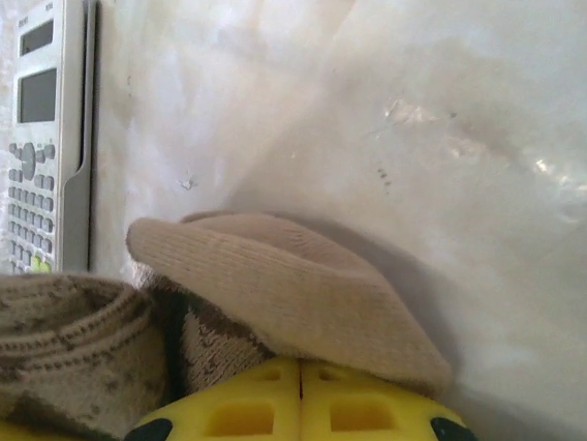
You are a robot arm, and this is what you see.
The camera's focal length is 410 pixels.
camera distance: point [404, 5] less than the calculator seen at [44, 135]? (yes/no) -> yes
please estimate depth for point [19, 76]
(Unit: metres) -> 0.213 metres
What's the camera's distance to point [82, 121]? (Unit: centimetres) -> 17.9 centimetres
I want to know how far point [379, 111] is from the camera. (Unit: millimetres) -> 84 millimetres
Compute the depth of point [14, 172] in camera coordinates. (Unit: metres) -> 0.216 metres
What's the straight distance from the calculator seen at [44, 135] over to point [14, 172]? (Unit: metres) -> 0.048 metres
